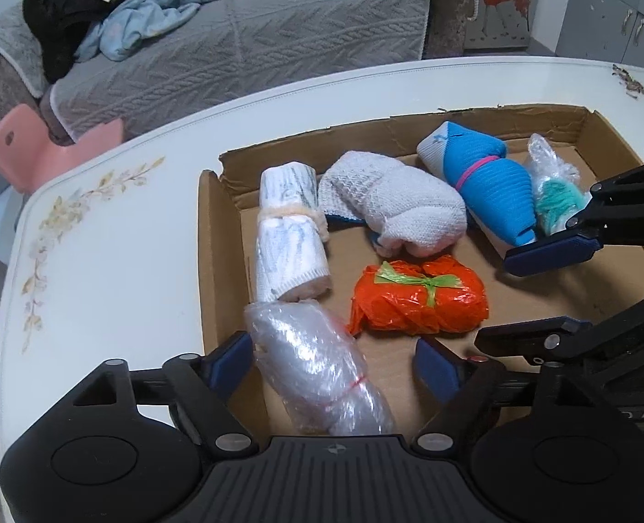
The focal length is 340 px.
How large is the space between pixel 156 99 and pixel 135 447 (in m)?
0.859

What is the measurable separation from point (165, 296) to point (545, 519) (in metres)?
0.220

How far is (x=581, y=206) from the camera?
0.525 ft

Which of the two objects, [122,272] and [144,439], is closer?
[144,439]

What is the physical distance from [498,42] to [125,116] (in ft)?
3.953

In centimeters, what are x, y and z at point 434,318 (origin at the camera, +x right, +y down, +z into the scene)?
(5.3, 2.7, 15.8)

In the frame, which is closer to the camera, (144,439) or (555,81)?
(144,439)

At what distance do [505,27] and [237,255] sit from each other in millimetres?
1303

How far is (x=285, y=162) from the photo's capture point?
209 mm

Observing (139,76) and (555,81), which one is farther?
(139,76)

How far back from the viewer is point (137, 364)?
186 millimetres

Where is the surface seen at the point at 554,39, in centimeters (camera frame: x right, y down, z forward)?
(86.1, -87.1, 89.7)

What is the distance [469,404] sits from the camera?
2.98 inches

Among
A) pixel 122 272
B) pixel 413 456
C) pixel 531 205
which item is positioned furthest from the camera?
pixel 122 272

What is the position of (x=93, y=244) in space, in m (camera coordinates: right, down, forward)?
(-0.185, -0.017, 0.238)

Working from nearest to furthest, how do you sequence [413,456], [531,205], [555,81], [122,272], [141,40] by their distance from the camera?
[413,456] → [531,205] → [122,272] → [555,81] → [141,40]

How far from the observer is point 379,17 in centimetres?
70.3

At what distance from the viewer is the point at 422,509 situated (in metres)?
0.044

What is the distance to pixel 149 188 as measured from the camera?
25.8cm

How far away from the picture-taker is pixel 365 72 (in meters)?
0.307

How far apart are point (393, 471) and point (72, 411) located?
0.252ft

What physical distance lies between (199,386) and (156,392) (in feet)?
0.050

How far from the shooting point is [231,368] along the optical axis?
0.387ft
